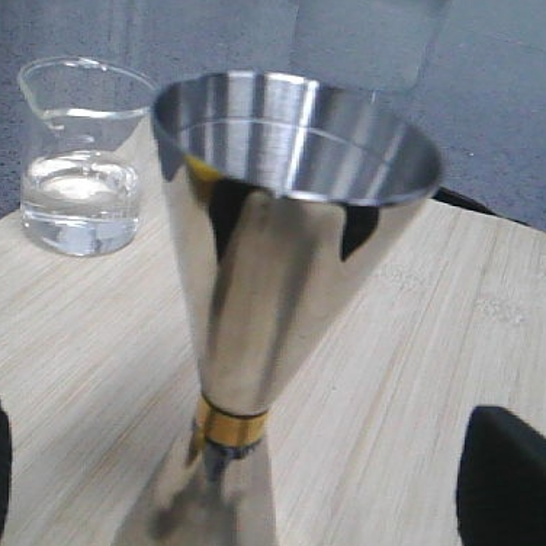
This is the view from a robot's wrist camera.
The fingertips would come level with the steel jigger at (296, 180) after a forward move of 2.9cm.
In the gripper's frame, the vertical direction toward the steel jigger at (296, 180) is up.
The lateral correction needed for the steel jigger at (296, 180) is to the right.
